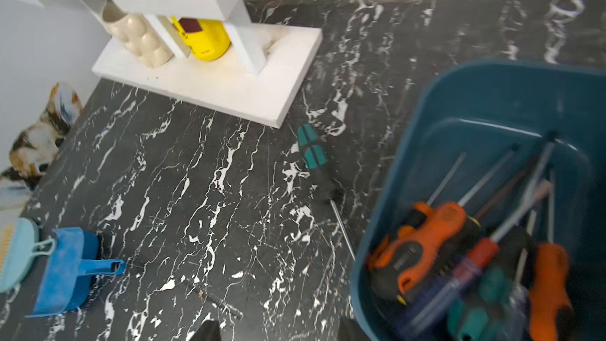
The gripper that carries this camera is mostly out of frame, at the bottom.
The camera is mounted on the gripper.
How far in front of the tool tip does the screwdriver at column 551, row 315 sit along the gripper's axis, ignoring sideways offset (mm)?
approximately 53 mm

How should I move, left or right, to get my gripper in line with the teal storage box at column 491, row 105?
right

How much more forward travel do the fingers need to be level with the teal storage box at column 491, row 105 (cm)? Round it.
approximately 18 cm

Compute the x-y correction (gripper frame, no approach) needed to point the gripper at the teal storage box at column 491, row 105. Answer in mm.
205 mm right / 62 mm up

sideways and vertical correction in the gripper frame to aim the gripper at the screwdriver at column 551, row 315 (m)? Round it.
0.19 m right / 0.06 m down

